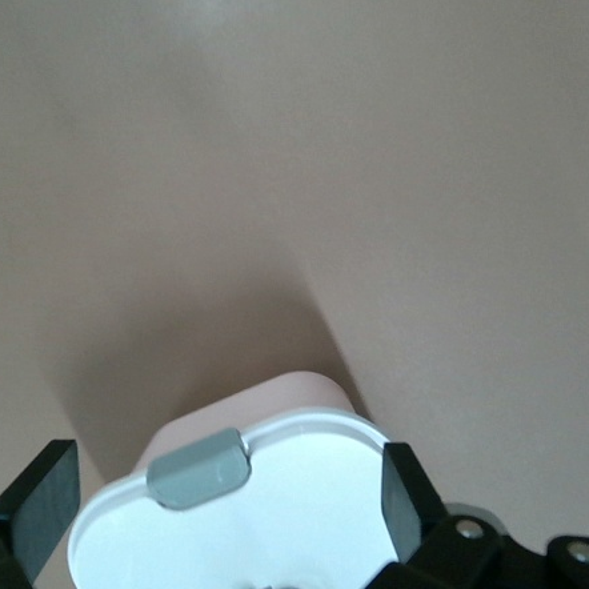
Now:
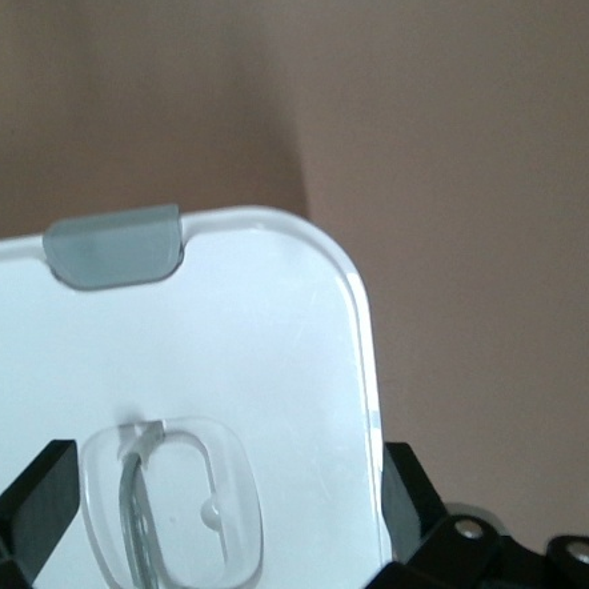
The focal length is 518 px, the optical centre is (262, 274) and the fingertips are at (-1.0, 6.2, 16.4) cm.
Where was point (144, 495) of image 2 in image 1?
out of view
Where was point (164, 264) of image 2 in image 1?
[239, 476]
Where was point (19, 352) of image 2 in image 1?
[150, 564]
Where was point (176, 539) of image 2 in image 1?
out of view
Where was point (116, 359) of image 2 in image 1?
[222, 550]
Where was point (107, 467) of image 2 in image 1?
out of view
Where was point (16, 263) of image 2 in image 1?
[132, 503]
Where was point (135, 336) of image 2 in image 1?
[231, 531]
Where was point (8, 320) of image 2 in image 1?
[137, 543]
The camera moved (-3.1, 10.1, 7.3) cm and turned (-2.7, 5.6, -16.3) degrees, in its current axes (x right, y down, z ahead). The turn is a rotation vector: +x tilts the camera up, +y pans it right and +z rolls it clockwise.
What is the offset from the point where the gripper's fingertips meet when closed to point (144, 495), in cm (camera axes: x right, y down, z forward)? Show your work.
In image 1: out of view, so can't triangulate
Depth ≈ 28.5 cm
Right of the camera = (x − centre x) × depth / focal length = (144 − 262) × 28.5 / 518 = -6.5 cm
Down from the camera = (y − centre y) × depth / focal length = (495 − 274) × 28.5 / 518 = 12.2 cm
From the fingertips = (right, down, depth) − fingertips = (-6.5, 12.2, 28.5) − (-1.0, 6.2, 16.4) = (-5.5, 6.0, 12.1) cm
If I closed now, would that point be between the fingertips? no
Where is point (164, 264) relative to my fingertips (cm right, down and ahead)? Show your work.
In image 1: (239, 476)
Lens distortion: small
Corrected for the turn = (239, 476) rotated by (2.7, -5.6, 16.3) degrees = (137, 430)
Parallax in y = 430 − 264 = 166 px
Pixels from centre = 430 − 274 = 156 px
Depth = (focal length × move down − pixels from centre × move ahead) / parallax = (518 × 10.1 − 156 × 7.3) / 166 = (5231.8 − 1138.8) / 166 = 4093 / 166 = 24.7 cm
Right of the camera = (x − centre x) × depth / focal length = (164 − 262) × 24.7 / 518 = -4.7 cm
Down from the camera = (y − centre y) × depth / focal length = (264 − 274) × 24.7 / 518 = -0.5 cm
From the fingertips = (right, down, depth) − fingertips = (-4.7, -0.5, 24.7) − (-1.0, 6.2, 16.4) = (-3.7, -6.7, 8.3) cm
If I closed now, would that point be between the fingertips? no
